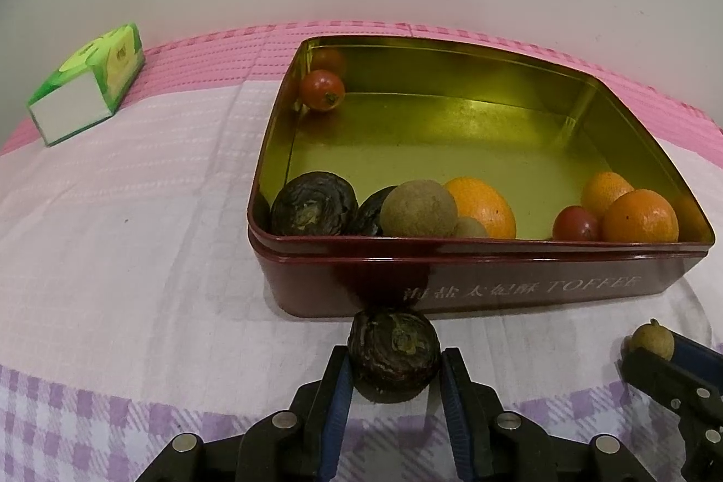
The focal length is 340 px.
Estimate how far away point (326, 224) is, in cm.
13.0
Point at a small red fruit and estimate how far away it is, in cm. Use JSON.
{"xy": [321, 89], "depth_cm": 19.1}
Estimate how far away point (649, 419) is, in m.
0.121
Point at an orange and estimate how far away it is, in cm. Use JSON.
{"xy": [476, 200], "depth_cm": 13.6}
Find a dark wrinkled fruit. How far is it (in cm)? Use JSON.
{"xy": [394, 349], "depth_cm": 10.9}
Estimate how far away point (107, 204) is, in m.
0.154
